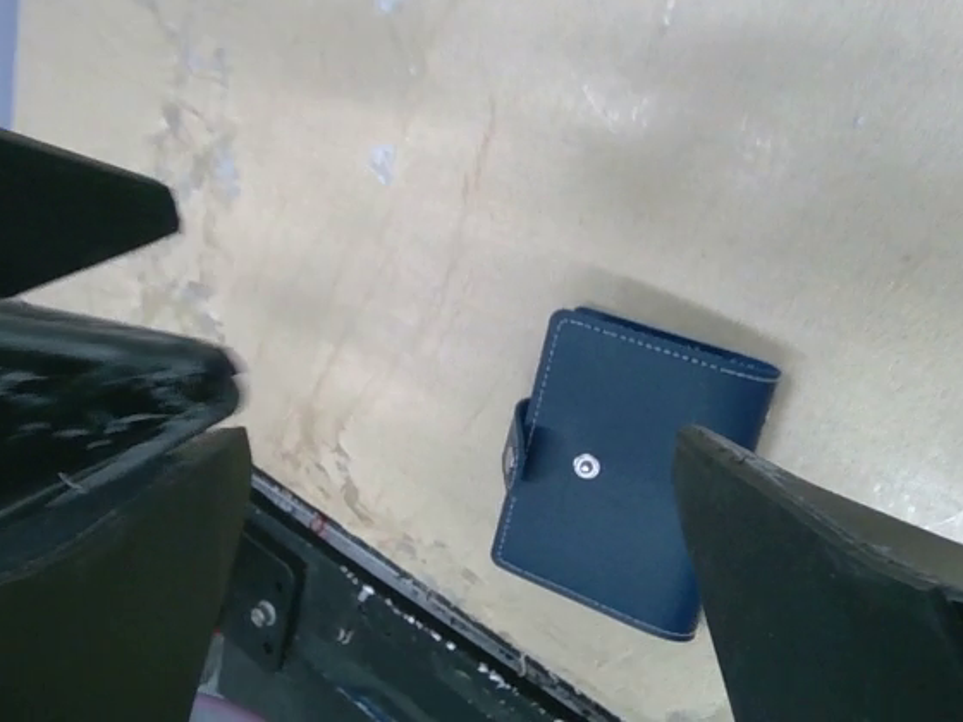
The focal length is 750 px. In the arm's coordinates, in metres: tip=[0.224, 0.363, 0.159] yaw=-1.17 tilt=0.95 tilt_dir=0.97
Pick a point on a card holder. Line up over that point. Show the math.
Card holder: pixel (633, 382)
Where the gripper would land: (679, 382)
Error right in the image ≈ -0.015 m
Error up in the image ≈ -0.001 m
Image right, in the arm's axes = (cos(yaw), sin(yaw)) = (cos(-1.17), sin(-1.17)) = (0.390, -0.921)
Image up, in the arm's axes = (-sin(yaw), cos(yaw)) = (0.921, 0.390)
Move = error right × image right + error up × image up = -0.015 × (0.390, -0.921) + (-0.001) × (0.921, 0.390) = (-0.007, 0.013) m
Target = tip + move = (0.224, 0.363) + (-0.007, 0.013) = (0.217, 0.376) m
Distance to move = √((-0.007)² + 0.013²) = 0.015 m
Already lined up (within 0.02 m)? 0.015 < 0.02, so yes
